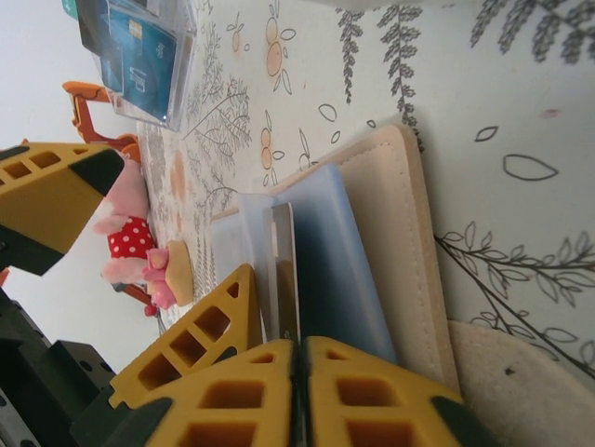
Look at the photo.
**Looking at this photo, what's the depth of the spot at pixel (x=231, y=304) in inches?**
The depth is 5.2 inches.

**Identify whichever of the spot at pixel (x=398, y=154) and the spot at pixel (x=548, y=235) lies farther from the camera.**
The spot at pixel (x=398, y=154) is further away.

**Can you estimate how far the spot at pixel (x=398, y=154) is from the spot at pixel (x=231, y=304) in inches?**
Around 3.3 inches.

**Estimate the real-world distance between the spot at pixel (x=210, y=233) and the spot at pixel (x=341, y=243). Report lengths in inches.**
Roughly 6.7 inches.

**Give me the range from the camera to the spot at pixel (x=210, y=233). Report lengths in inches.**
Its depth is about 9.7 inches.

